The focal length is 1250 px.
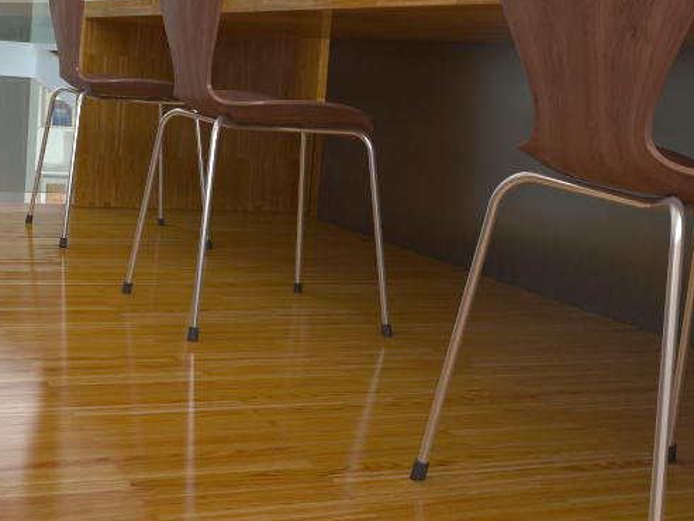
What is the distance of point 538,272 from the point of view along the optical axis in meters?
2.79

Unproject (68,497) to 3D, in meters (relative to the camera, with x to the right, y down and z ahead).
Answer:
(-0.29, 0.24, 1.29)

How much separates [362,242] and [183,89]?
4.12 ft

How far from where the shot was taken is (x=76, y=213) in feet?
11.7

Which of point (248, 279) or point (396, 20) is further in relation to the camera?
point (248, 279)

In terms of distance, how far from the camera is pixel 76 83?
303 centimetres

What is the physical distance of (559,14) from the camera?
1.21 metres

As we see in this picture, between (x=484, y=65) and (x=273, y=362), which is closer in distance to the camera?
(x=273, y=362)

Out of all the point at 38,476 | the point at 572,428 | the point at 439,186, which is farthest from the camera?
the point at 439,186

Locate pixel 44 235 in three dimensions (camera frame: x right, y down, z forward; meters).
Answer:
(-0.75, -0.06, 3.08)

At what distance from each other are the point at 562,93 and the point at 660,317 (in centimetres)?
127

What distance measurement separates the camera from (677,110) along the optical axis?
2367mm

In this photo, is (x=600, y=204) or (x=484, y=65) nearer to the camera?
(x=600, y=204)

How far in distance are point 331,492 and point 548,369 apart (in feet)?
2.51

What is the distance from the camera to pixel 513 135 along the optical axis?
9.44 ft

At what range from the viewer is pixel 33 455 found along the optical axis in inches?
55.6

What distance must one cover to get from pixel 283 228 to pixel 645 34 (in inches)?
98.9

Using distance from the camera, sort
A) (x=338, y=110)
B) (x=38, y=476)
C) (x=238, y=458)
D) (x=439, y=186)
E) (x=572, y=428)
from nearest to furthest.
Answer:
(x=38, y=476)
(x=238, y=458)
(x=572, y=428)
(x=338, y=110)
(x=439, y=186)

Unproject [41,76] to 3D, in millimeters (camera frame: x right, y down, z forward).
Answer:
(-894, -538, 3634)

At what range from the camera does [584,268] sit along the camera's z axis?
2631mm

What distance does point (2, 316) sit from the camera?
6.97ft

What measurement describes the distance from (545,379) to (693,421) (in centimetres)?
26

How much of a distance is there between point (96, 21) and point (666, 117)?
1.87 meters
